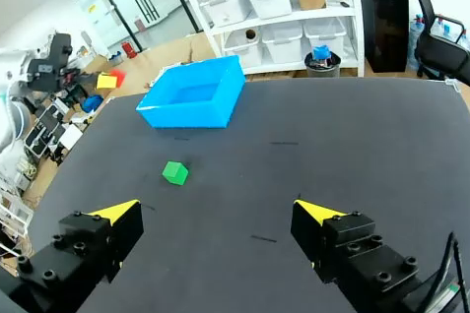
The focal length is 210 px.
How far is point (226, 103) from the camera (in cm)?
41.2
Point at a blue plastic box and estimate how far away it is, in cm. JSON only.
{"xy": [194, 95], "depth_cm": 53.9}
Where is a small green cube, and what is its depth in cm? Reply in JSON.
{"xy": [174, 172], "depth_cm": 34.7}
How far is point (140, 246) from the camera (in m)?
0.295
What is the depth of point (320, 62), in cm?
123.8
